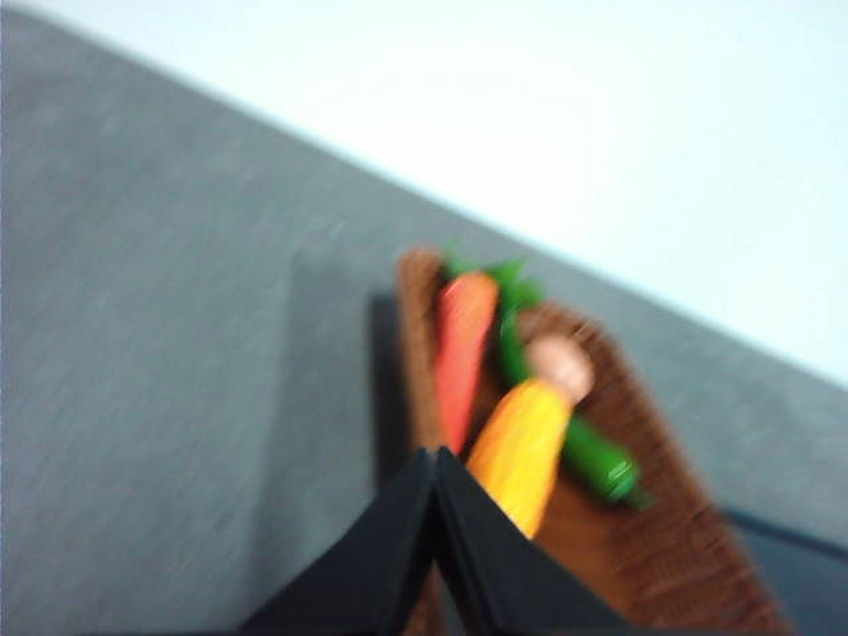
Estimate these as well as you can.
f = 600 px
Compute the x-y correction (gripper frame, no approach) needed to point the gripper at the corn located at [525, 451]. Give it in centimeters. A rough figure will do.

right 5 cm, down 11 cm

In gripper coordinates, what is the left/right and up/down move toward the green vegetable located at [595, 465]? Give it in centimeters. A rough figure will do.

right 10 cm, down 15 cm

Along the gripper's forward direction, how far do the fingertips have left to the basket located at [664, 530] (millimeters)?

188 mm

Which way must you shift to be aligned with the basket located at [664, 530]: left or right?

right

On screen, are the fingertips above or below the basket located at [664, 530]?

above

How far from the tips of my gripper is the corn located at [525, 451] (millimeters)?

213 mm

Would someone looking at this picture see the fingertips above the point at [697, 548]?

yes

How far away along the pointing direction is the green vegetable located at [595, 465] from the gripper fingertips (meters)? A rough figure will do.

0.22 m

